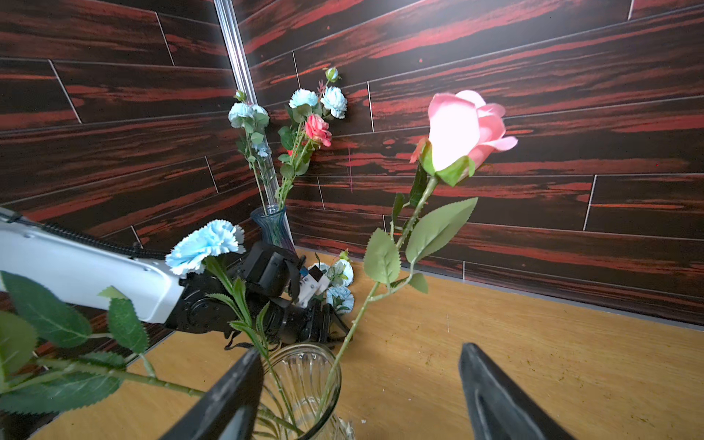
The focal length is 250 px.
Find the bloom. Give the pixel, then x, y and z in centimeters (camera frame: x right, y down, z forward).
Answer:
[205, 241], at (-14.3, 2.1, 23.4)

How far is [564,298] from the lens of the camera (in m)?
0.558

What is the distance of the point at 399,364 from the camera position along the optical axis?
473mm

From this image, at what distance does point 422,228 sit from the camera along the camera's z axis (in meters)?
0.212

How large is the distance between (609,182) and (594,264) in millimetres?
164

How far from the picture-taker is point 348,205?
2.586ft

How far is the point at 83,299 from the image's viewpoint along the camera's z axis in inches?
10.16

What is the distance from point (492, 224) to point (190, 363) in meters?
0.750

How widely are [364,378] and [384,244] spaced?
0.370m

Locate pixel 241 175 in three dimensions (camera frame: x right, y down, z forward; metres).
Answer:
(-0.402, -0.138, 0.862)

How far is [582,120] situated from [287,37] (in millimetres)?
707

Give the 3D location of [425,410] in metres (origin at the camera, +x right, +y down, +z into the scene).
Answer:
(0.112, 0.289, 0.396)

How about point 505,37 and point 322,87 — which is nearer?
point 505,37

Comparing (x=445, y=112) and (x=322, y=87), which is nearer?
(x=445, y=112)

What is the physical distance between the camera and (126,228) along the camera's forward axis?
61.1cm

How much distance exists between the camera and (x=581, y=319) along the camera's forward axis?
1.629ft

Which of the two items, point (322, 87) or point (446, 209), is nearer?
point (446, 209)

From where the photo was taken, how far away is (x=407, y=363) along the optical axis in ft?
1.550
